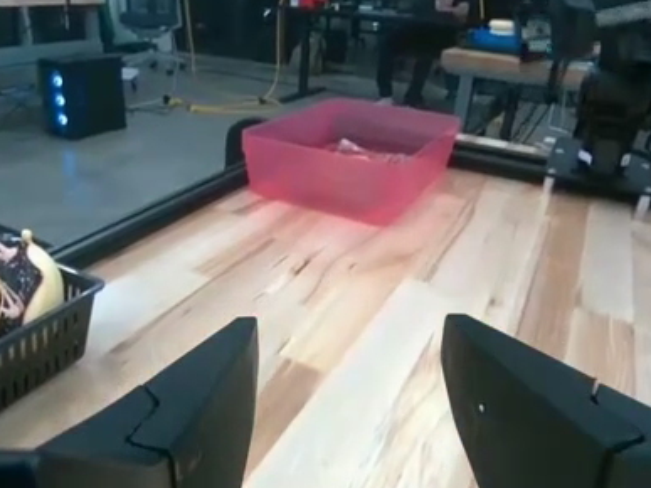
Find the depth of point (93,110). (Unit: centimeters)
Roughly 314.3 cm.

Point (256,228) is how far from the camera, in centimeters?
The depth is 53.2 cm.

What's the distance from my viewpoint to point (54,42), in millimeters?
It's about 2979 mm away.

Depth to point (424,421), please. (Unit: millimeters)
314 mm, roughly.

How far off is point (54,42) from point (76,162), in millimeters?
It comes to 689 mm.

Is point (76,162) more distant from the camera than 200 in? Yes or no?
no

